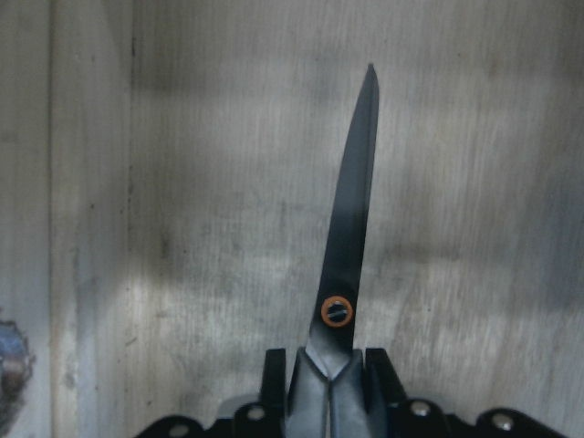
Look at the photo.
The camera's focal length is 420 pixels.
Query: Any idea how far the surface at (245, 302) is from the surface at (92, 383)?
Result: 2.6 inches
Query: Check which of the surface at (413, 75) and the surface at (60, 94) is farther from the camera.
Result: the surface at (413, 75)
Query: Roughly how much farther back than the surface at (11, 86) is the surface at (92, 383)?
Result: 1.6 inches
